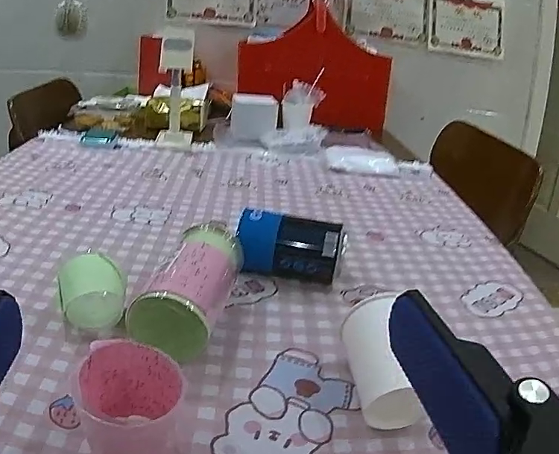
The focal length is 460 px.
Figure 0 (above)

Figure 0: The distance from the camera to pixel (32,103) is 36.6 inches.
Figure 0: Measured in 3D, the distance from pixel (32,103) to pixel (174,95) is 14.3 inches.
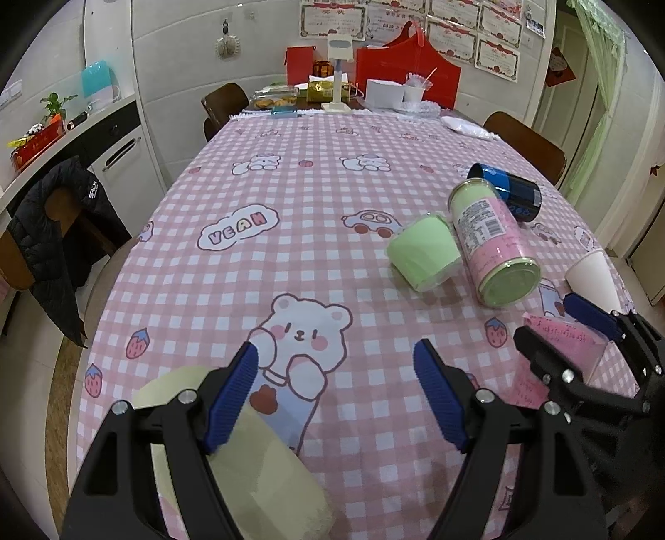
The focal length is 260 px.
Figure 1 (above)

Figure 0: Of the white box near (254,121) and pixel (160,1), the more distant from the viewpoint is pixel (160,1).
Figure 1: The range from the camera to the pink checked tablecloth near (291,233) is 10.5 inches.
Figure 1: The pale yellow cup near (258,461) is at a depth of 3.6 inches.
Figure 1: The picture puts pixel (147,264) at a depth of 9.0 inches.
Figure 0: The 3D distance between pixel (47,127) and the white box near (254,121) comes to 19.2 inches.
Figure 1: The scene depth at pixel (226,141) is 17.2 inches.
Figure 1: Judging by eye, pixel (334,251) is 9.9 inches from the camera.
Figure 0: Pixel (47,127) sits 37.8 inches from the camera.
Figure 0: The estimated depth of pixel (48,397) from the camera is 11.5 inches.
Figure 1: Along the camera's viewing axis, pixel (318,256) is 9.7 inches out.
